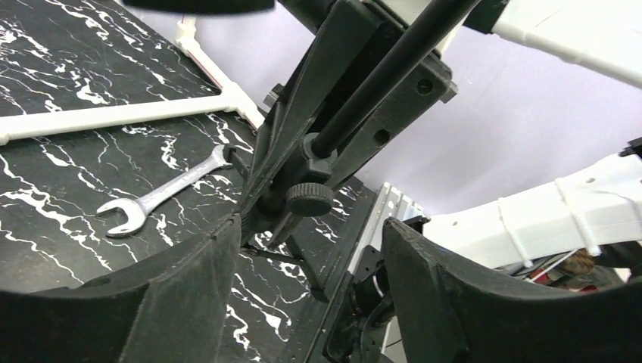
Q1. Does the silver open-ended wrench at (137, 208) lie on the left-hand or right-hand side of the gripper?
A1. Left.

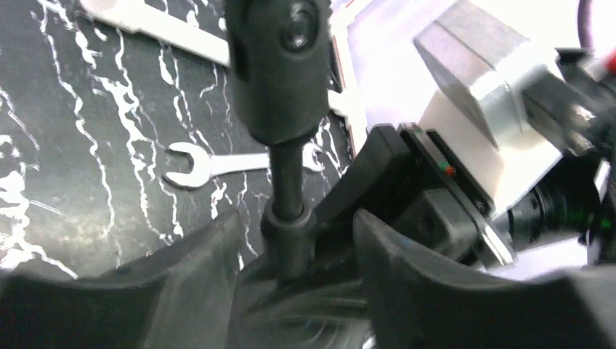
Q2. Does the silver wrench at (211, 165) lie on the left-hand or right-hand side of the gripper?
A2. Left.

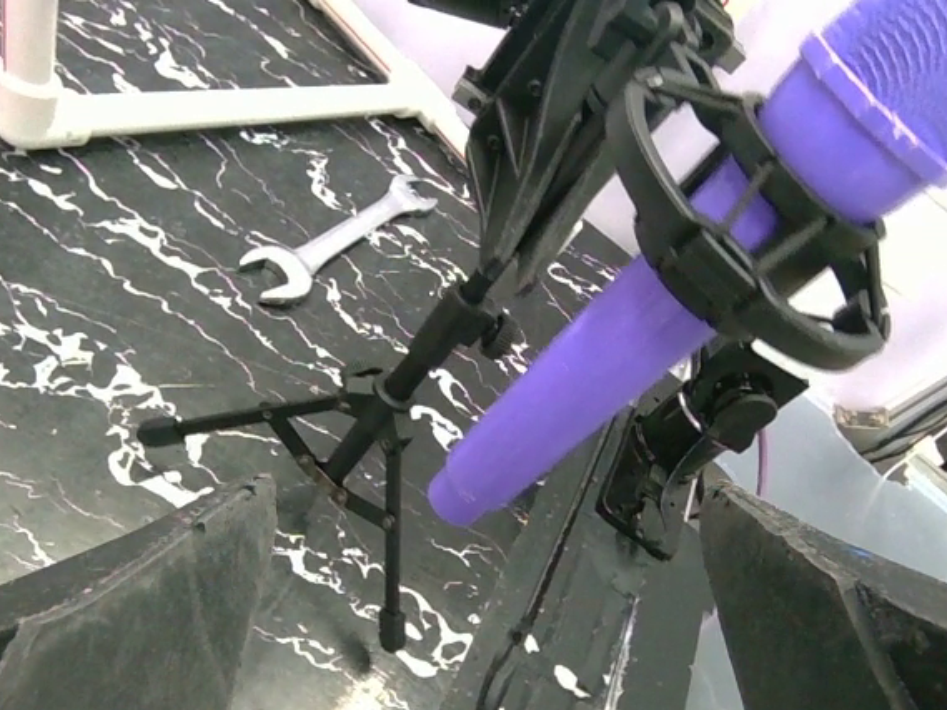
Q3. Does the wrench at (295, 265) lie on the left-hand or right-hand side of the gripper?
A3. Left.

